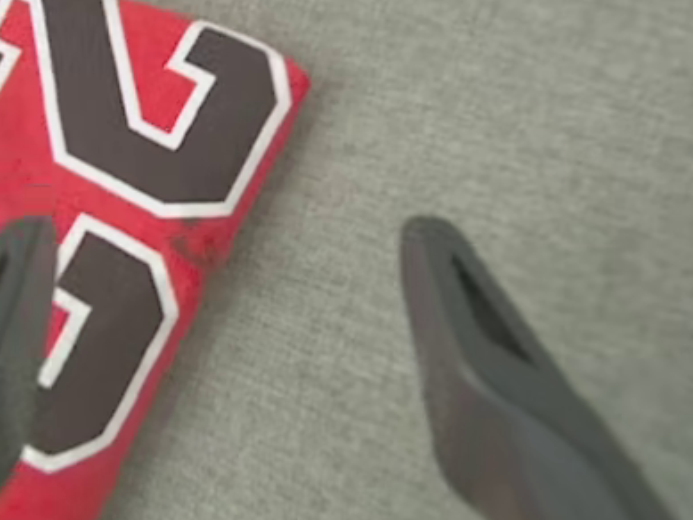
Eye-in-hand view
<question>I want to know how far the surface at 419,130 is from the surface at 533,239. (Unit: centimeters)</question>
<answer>About 2.9 centimeters</answer>
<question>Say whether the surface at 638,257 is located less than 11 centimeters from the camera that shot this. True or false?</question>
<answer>False</answer>
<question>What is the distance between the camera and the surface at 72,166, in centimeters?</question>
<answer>About 15.5 centimeters</answer>
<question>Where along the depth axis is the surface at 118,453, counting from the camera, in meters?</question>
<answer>About 0.159 meters</answer>
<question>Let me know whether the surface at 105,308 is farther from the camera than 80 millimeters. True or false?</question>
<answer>True</answer>
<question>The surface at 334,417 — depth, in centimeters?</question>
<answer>About 17.0 centimeters</answer>
